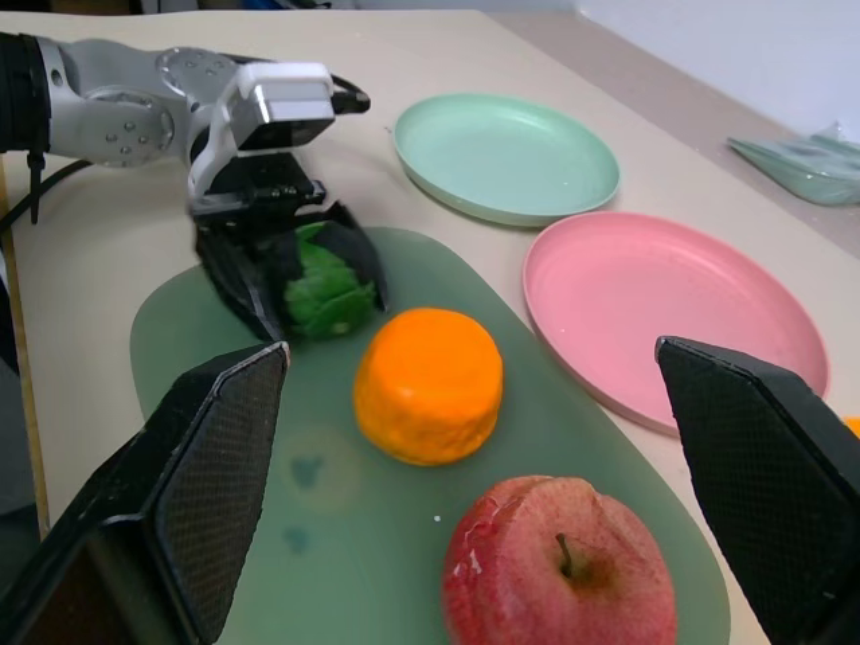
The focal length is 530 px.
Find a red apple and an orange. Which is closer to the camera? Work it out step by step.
Red apple: at (554, 565), depth ≈ 17.7 cm
Orange: at (427, 382), depth ≈ 22.9 cm
Compare the depths: 17.7 < 22.9
Closer to the camera: red apple
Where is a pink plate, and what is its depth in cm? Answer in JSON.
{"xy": [613, 281], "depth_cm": 37.7}
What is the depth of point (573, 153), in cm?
50.0
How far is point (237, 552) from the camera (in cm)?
7.4
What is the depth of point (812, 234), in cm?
47.3
